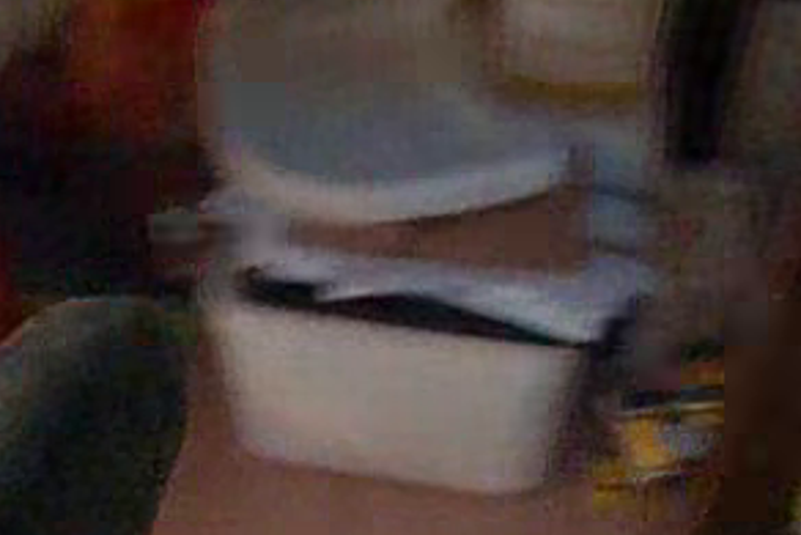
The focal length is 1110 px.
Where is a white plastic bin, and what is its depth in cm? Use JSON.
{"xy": [330, 390], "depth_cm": 91.2}
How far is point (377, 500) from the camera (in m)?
0.975
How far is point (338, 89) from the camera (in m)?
0.934
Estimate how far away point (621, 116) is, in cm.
97.5
